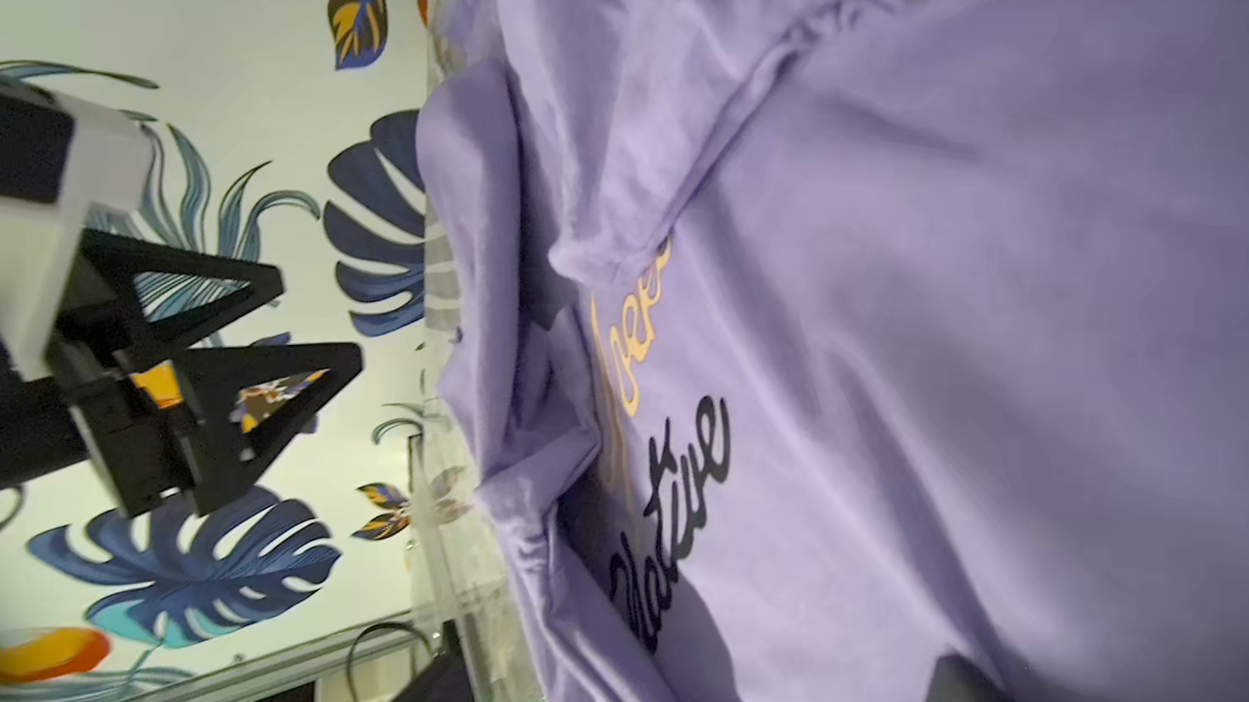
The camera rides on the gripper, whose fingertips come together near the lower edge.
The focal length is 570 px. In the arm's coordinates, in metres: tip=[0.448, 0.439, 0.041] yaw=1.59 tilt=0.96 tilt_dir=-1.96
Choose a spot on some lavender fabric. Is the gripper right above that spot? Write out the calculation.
Lavender fabric: pixel (1005, 266)
Going straight down, the gripper lands at: (840, 623)
Offset right in the image ≈ 0.032 m
Offset up in the image ≈ 0.065 m
Image right, in the arm's axes = (cos(yaw), sin(yaw)) = (cos(1.59), sin(1.59)) = (-0.019, 1.000)
Image up, in the arm's axes = (-sin(yaw), cos(yaw)) = (-1.000, -0.019)
Move = offset right · image right + offset up · image up = 0.032 · (-0.019, 1.000) + 0.065 · (-1.000, -0.019) = (-0.066, 0.031) m
New position = tip + move = (0.448, 0.439) + (-0.066, 0.031) = (0.382, 0.470) m
Length of the move = √((-0.066)² + 0.031²) = 0.073 m
Lined up (within 0.02 m)? 0.073 ≥ 0.02, so no
